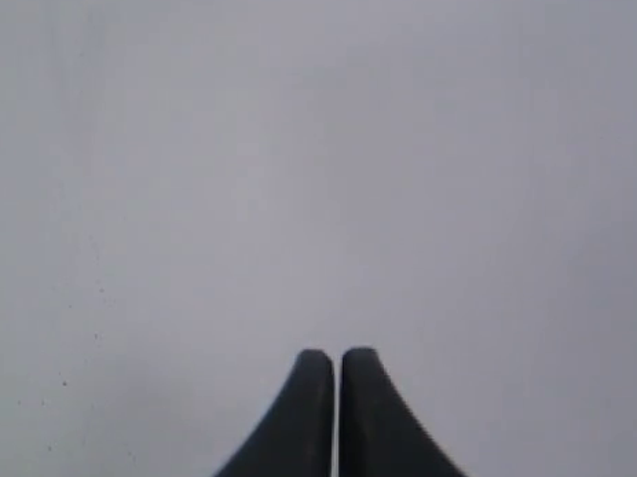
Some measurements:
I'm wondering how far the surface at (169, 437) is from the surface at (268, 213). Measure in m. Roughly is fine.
0.26

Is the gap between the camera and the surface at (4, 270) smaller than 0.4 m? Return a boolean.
False

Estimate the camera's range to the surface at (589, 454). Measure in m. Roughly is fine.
0.59

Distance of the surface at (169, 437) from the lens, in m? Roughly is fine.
0.72

